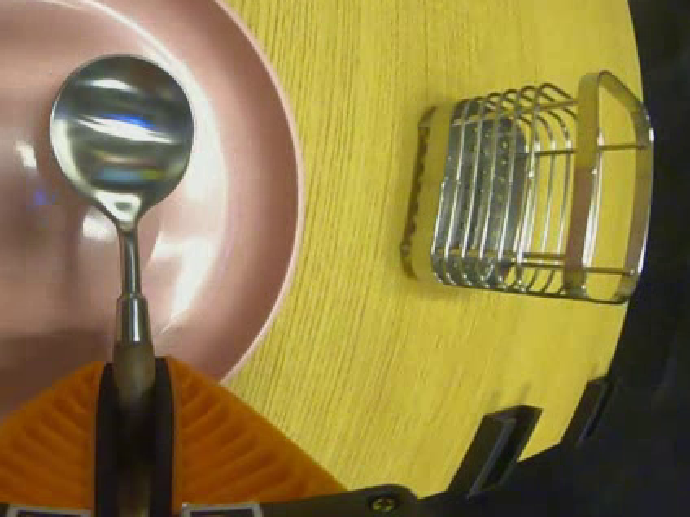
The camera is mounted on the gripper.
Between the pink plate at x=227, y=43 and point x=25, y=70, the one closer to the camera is point x=25, y=70.
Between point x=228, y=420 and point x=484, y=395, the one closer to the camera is point x=228, y=420.
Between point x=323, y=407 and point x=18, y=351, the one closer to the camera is point x=18, y=351.
